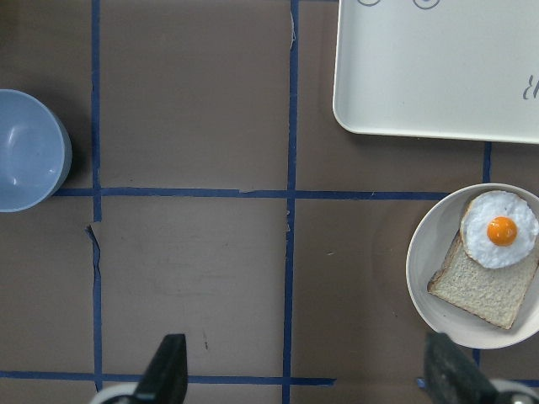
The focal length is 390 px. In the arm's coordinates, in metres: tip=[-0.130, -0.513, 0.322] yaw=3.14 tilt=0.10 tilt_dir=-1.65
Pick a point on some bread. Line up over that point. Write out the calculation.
Bread: pixel (491, 294)
Spot straight below the gripper: (282, 245)
Offset right in the picture ≈ 0.249 m
Offset up in the picture ≈ -0.064 m
Picture right, in the arm's axes = (cos(yaw), sin(yaw)) = (cos(3.14), sin(3.14)) = (-1.000, 0.002)
Picture up, in the arm's axes = (-sin(yaw), cos(yaw)) = (-0.002, -1.000)
Move = offset right × picture right + offset up × picture up = 0.249 × (-1.000, 0.002) + (-0.064) × (-0.002, -1.000) = (-0.249, 0.064) m
Target = tip + move = (-0.130, -0.513) + (-0.249, 0.064) = (-0.379, -0.449) m
Distance to move = √((-0.249)² + 0.064²) = 0.257 m
Lined up before the move (within 0.02 m)? 0.257 ≥ 0.02, so no
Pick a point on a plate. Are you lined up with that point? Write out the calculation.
Plate: pixel (470, 332)
Spot straight below the gripper: (282, 245)
Offset right in the picture ≈ 0.226 m
Offset up in the picture ≈ -0.111 m
Picture right, in the arm's axes = (cos(yaw), sin(yaw)) = (cos(3.14), sin(3.14)) = (-1.000, 0.002)
Picture up, in the arm's axes = (-sin(yaw), cos(yaw)) = (-0.002, -1.000)
Move = offset right × picture right + offset up × picture up = 0.226 × (-1.000, 0.002) + (-0.111) × (-0.002, -1.000) = (-0.226, 0.111) m
Target = tip + move = (-0.130, -0.513) + (-0.226, 0.111) = (-0.356, -0.402) m
Distance to move = √((-0.226)² + 0.111²) = 0.252 m
Lined up (within 0.02 m)? 0.252 ≥ 0.02, so no
